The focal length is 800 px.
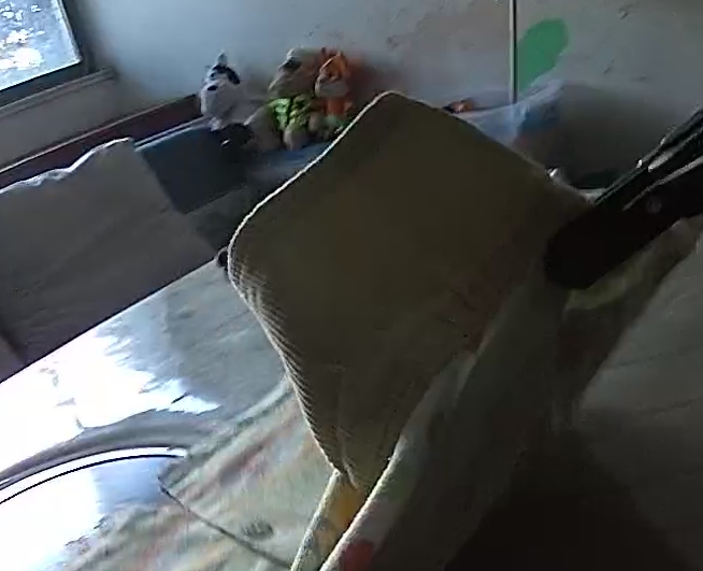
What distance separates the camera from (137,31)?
9.473 feet

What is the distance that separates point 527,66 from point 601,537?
5.142 ft

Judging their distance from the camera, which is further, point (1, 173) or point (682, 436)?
point (1, 173)

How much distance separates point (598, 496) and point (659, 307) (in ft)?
0.670

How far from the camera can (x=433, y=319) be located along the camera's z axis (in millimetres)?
191

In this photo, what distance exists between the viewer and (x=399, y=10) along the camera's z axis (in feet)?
7.012

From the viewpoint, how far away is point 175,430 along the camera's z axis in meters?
0.502

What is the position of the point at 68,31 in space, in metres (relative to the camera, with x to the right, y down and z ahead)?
(-1.138, -1.088, 3.057)

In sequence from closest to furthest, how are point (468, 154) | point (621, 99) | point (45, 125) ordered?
1. point (468, 154)
2. point (621, 99)
3. point (45, 125)

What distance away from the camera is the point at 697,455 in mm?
335

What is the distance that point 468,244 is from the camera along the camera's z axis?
20.9cm

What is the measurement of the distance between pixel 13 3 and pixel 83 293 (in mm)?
1627

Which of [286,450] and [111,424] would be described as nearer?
[286,450]

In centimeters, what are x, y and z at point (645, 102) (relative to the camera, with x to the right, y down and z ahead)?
(69.4, -45.2, 178.1)

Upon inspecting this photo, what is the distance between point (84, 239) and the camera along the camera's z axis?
6.682 feet

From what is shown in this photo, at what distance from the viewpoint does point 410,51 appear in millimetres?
2170
